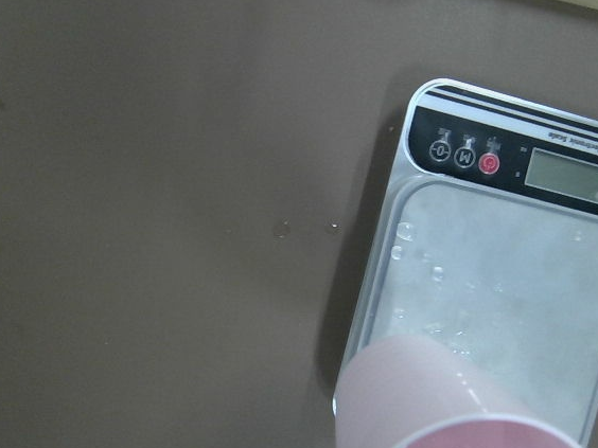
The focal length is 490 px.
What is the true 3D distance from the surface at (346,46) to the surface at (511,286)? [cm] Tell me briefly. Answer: Straight line: 16 centimetres.
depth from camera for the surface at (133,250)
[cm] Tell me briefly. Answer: Roughly 28 centimetres.
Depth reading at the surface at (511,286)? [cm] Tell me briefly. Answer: Roughly 26 centimetres.
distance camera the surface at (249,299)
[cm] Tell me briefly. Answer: I'd say 29 centimetres.
